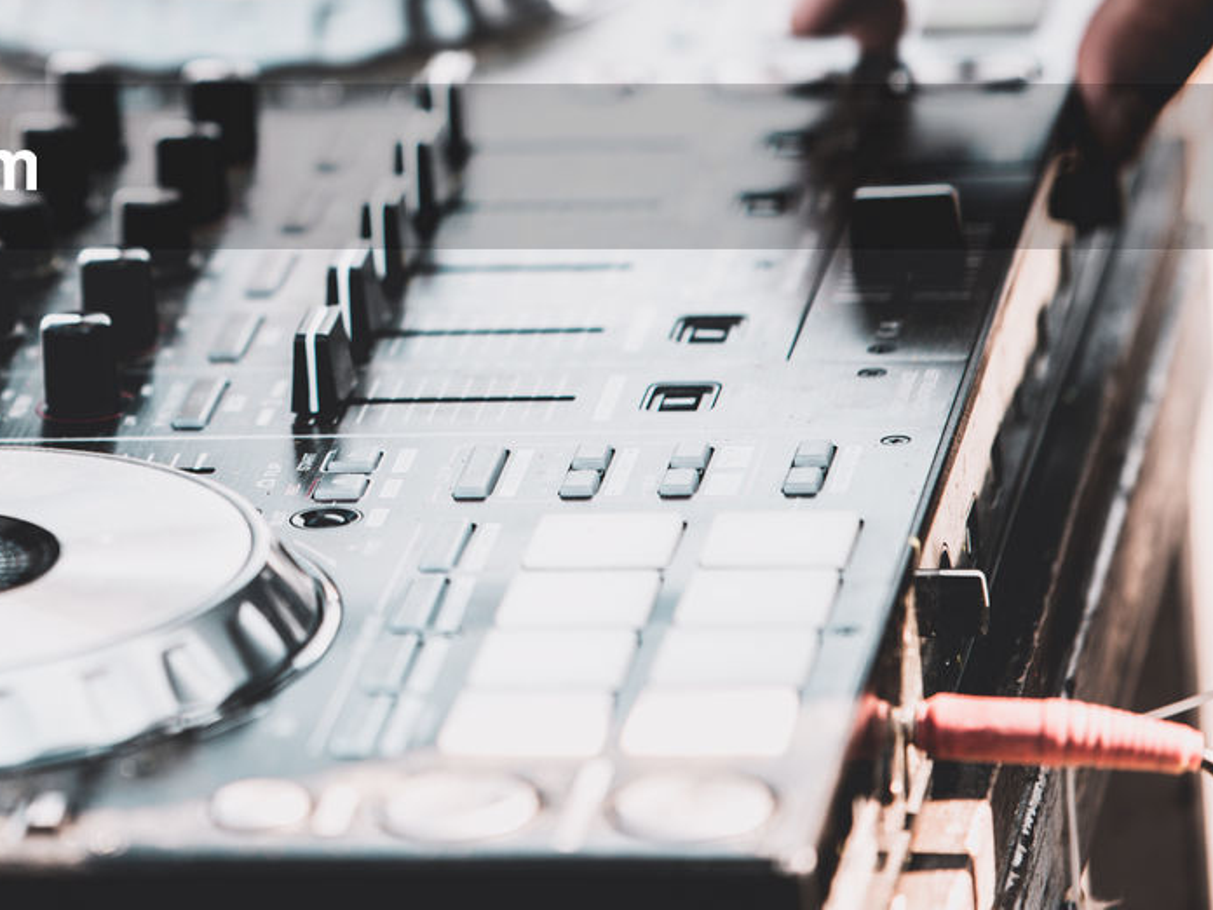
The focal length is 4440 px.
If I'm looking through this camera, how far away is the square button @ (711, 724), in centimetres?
75.7 cm
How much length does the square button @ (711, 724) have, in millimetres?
30 mm
